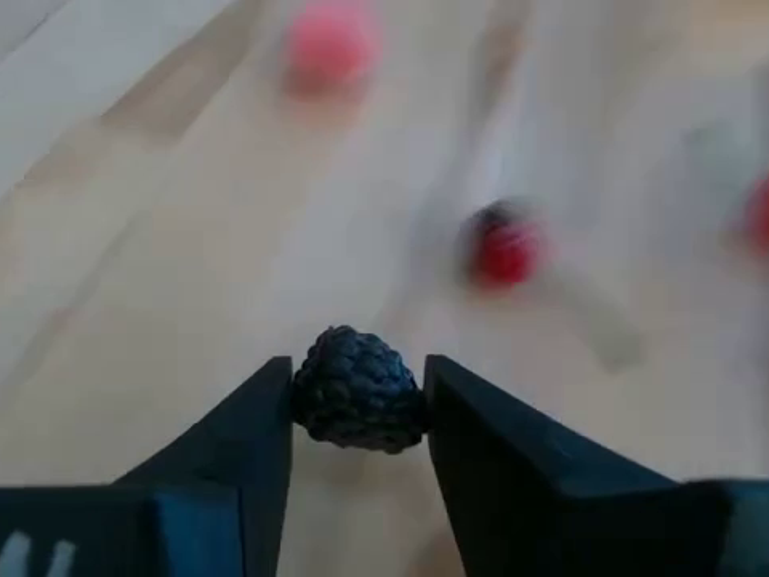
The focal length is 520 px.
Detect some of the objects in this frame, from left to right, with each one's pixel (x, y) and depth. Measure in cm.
- pink ball: [330, 42]; 16.5 cm
- red ball: [505, 254]; 13.6 cm

